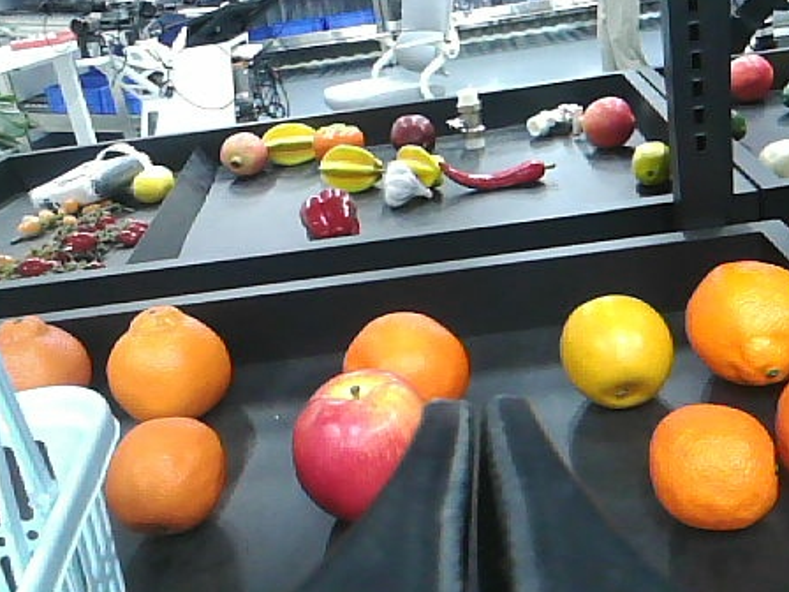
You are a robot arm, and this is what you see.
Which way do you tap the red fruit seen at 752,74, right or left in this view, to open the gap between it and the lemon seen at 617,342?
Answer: right
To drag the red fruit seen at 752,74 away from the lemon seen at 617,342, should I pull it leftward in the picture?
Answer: no
